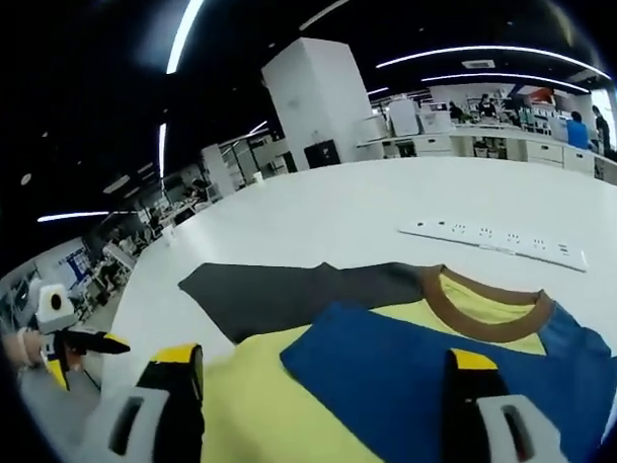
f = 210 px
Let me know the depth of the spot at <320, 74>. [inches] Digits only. 82.6
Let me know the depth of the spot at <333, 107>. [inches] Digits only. 89.1
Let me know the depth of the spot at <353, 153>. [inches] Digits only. 97.6
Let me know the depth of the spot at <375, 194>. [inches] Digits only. 19.1
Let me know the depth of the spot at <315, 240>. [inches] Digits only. 14.3
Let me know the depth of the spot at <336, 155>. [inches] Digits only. 94.8
